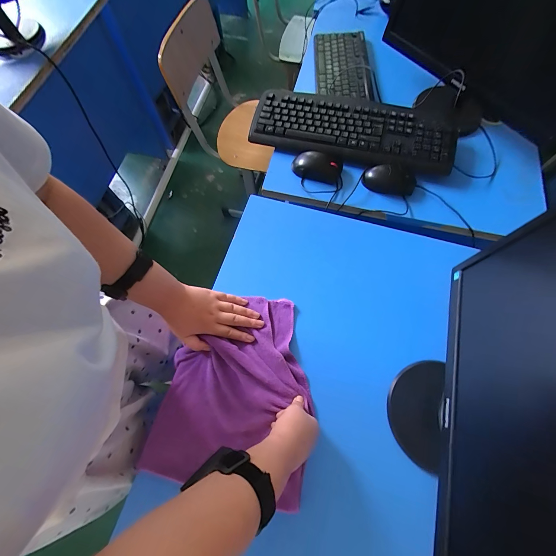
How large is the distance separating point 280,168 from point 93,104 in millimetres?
1097

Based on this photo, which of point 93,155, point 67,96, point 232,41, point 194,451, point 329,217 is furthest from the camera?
point 232,41

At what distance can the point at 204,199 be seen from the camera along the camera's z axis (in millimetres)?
1514

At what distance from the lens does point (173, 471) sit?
40.6cm

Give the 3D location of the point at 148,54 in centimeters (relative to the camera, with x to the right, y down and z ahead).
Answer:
(-57.7, -99.4, 122.5)

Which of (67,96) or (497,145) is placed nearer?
(497,145)

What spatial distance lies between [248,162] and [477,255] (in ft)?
2.755

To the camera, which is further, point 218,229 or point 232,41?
point 232,41

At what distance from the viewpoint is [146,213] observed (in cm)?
151.2

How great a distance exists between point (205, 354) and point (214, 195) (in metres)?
1.200

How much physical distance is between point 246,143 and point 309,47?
0.459 m

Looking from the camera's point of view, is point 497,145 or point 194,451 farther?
point 497,145

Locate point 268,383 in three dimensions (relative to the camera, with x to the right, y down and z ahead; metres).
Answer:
(-0.016, 0.174, 0.455)

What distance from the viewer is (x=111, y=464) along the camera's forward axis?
0.407 m

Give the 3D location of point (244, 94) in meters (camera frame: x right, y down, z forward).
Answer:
(-0.213, -1.175, 1.762)

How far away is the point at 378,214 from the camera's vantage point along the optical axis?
0.586m

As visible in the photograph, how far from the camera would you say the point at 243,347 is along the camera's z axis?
0.479m

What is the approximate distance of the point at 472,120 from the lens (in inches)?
25.77

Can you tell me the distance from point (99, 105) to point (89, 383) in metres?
1.452

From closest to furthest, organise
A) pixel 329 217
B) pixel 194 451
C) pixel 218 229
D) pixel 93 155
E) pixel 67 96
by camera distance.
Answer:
pixel 194 451 < pixel 329 217 < pixel 67 96 < pixel 93 155 < pixel 218 229

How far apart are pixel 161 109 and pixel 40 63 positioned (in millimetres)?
791

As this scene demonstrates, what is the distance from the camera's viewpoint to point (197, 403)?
17.78 inches

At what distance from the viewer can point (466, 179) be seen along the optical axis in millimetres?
599
